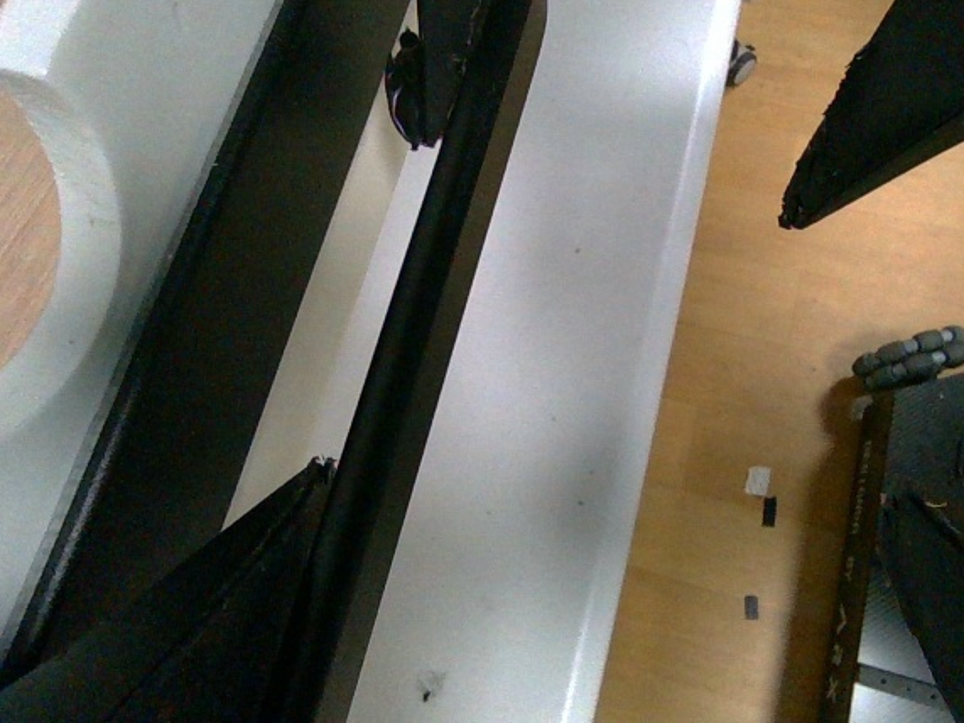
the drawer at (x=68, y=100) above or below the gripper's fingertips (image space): Above.
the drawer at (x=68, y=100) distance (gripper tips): 8.1 centimeters.
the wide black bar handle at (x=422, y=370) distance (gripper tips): 3.1 centimeters.
